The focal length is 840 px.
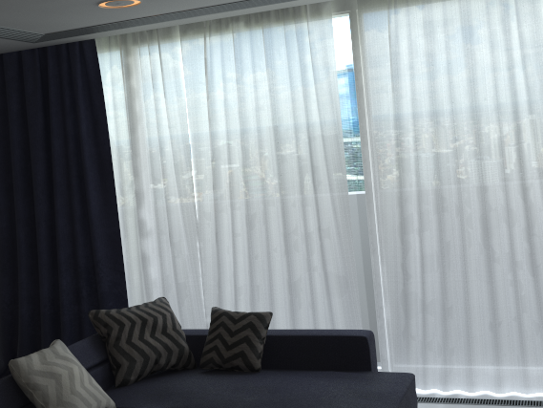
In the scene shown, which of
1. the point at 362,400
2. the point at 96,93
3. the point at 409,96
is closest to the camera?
the point at 362,400

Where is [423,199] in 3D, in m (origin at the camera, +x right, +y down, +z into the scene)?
(0.95, -0.03, 5.46)

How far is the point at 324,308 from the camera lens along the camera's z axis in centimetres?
580

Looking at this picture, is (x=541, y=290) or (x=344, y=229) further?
(x=344, y=229)

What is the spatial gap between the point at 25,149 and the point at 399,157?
2.87 meters

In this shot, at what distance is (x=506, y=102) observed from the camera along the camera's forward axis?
17.3 ft

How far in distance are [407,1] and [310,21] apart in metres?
0.65

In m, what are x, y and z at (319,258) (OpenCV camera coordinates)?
(0.32, 0.36, 5.78)

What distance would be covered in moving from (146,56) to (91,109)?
581 mm

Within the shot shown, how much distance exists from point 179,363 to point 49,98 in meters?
2.29

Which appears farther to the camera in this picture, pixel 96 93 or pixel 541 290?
pixel 96 93

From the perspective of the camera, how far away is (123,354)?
5.01 metres

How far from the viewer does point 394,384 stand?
4.71 meters

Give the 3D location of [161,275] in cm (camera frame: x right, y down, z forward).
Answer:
(-80, 52, 612)

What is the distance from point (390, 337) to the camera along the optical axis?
5.60 meters

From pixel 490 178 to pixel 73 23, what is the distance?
110 inches

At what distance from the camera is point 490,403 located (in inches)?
207

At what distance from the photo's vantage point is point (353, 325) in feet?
18.8

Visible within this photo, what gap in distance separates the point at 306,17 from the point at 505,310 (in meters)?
2.23

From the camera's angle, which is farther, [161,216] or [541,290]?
[161,216]

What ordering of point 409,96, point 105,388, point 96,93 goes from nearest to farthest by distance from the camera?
point 105,388 < point 409,96 < point 96,93

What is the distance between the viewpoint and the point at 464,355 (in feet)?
17.9

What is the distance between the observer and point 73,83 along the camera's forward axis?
20.1 ft
